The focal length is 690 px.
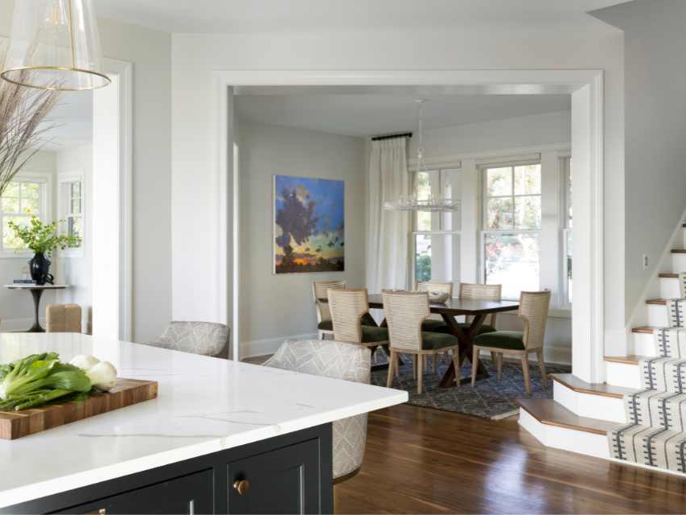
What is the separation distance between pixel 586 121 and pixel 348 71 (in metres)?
1.68

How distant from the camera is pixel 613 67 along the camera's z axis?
4.74 m

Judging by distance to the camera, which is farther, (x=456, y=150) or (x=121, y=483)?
(x=456, y=150)

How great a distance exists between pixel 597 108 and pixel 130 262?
10.8 ft

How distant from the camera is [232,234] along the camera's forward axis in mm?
4764

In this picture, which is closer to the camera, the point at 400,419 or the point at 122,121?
the point at 122,121

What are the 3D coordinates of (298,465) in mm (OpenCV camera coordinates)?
(-107, 503, 1671)

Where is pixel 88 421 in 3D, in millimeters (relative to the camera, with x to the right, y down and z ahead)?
(-574, 369, 1559)

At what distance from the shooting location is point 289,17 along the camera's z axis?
4.35 m

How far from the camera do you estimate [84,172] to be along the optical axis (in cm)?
1013

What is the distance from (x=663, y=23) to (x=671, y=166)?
1.07 metres

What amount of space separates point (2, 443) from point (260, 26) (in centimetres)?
363

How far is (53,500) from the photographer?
1249mm

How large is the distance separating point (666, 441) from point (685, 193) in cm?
244

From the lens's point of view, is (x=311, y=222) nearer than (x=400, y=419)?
No

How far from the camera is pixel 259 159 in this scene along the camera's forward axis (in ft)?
27.2

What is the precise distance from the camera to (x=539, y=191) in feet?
26.5

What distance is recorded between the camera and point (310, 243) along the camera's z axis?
8.88m

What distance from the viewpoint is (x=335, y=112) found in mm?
7723

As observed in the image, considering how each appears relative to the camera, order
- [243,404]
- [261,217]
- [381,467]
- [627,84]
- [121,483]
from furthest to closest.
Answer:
[261,217] → [627,84] → [381,467] → [243,404] → [121,483]

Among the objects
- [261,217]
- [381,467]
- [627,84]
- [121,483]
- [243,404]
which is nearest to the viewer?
[121,483]

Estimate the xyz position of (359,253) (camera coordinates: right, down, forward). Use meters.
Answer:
(0.22, -0.06, 9.52)

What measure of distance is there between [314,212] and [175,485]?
7.54m
